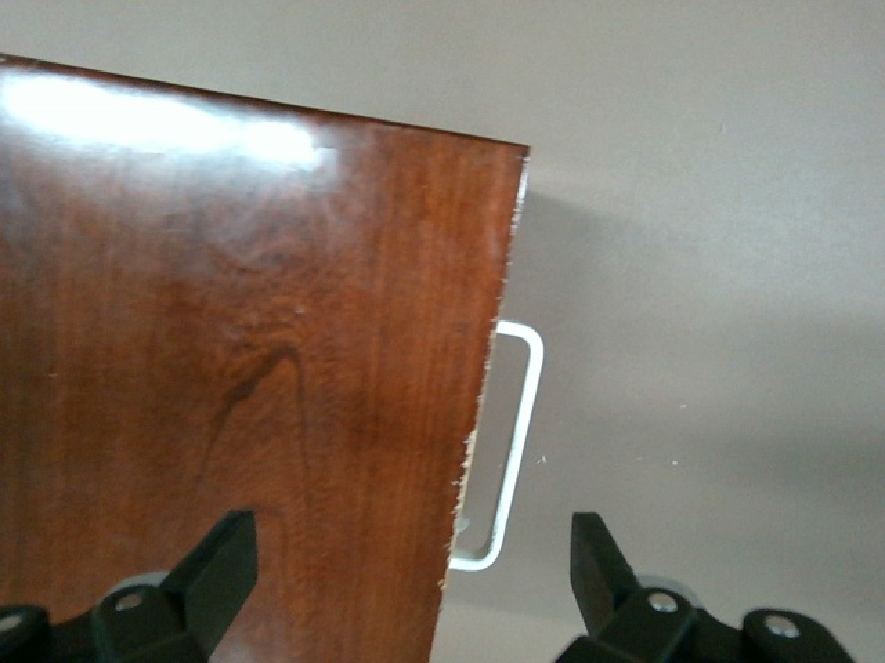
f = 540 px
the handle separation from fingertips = 20.4 centimetres
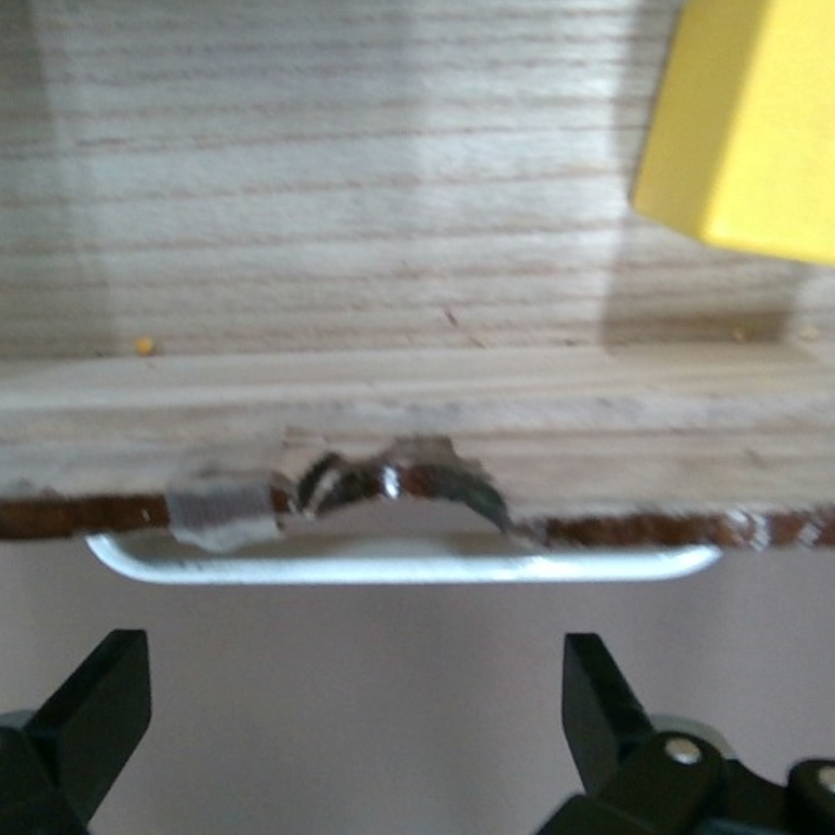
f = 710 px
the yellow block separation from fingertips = 14.3 centimetres
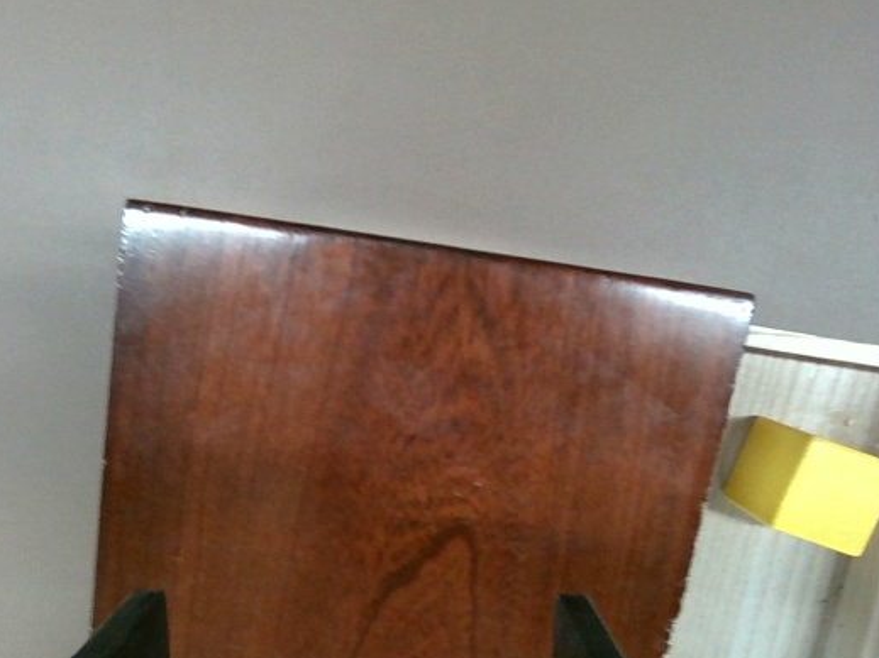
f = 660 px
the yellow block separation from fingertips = 25.8 centimetres
